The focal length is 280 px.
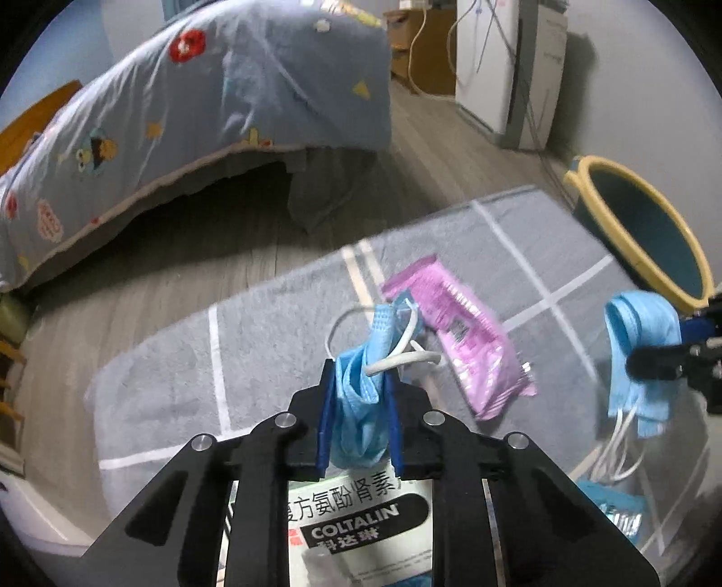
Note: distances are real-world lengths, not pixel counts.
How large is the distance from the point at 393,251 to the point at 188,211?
753mm

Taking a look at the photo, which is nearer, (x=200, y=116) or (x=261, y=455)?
(x=261, y=455)

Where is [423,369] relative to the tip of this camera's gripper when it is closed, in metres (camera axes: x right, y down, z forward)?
(0.038, 0.009, 0.035)

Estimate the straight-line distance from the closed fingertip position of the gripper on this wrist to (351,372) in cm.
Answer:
1.7

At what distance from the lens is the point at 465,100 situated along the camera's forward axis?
2.777 feet

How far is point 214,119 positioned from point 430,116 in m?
0.876

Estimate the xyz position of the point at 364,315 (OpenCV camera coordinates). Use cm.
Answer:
(0.2, 1.2, 18.9)

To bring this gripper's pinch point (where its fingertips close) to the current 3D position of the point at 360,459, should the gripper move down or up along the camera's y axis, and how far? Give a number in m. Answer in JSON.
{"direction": "down", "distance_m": 0.038}

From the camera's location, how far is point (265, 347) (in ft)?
0.593

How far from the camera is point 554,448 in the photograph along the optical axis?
0.408ft

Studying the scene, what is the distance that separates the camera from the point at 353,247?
220 mm

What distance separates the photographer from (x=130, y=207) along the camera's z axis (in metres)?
0.471

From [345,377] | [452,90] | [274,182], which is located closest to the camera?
[345,377]

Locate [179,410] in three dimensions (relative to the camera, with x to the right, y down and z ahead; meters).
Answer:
(-0.130, 0.080, 0.157)

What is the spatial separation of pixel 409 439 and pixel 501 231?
210mm

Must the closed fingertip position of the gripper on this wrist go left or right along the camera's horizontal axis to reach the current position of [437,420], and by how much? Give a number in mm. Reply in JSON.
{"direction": "right", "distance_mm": 23}

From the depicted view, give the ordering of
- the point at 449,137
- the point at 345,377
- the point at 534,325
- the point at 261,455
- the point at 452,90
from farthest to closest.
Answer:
the point at 452,90, the point at 449,137, the point at 534,325, the point at 345,377, the point at 261,455

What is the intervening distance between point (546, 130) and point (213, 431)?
3.769ft

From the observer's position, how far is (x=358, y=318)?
7.41 inches

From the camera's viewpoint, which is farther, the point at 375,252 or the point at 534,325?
the point at 375,252

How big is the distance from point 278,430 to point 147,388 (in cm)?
17.8

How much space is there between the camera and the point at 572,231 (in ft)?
0.696

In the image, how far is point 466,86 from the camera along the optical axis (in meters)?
0.793

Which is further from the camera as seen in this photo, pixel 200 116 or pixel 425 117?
pixel 425 117

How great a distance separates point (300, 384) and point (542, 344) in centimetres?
16.6

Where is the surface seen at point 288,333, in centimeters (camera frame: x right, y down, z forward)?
(-5.0, 2.4, 18.5)

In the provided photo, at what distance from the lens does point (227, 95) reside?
33.8 cm
